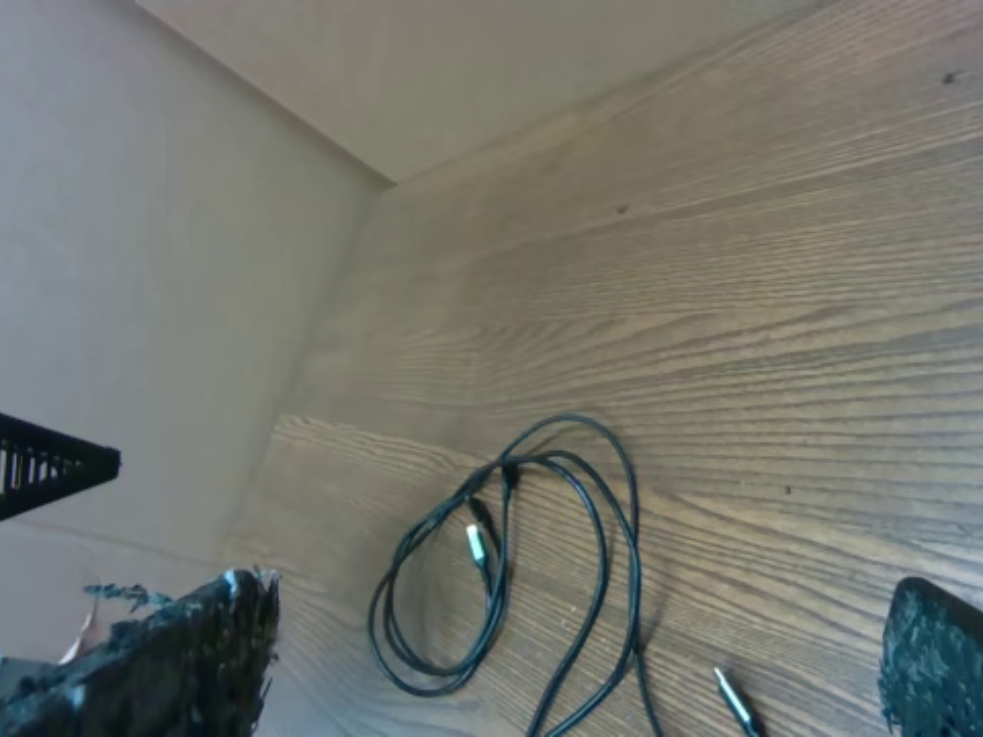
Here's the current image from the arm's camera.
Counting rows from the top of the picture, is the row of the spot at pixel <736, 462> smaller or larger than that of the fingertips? Smaller
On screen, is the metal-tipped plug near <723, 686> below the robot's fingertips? Yes
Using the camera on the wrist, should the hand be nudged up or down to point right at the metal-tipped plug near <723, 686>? Down
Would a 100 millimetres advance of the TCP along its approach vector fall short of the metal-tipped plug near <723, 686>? Yes
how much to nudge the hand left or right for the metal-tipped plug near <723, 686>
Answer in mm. Right 65 millimetres
